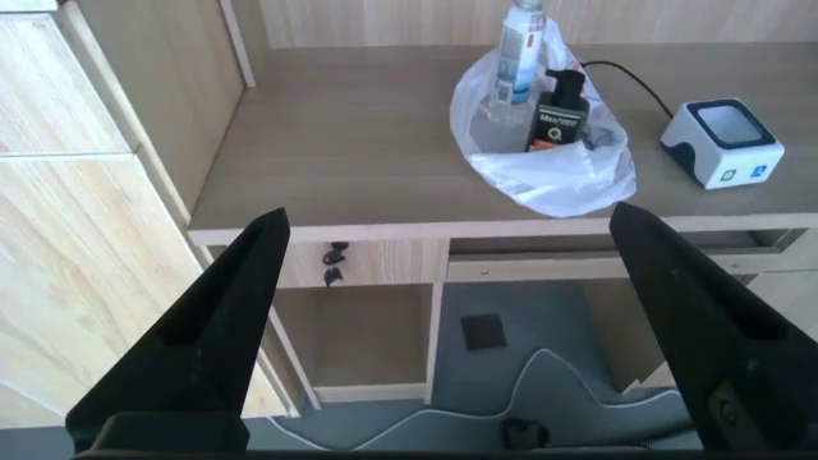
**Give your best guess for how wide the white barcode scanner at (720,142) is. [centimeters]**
~14.0 cm

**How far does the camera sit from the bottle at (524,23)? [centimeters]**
~52.1 cm

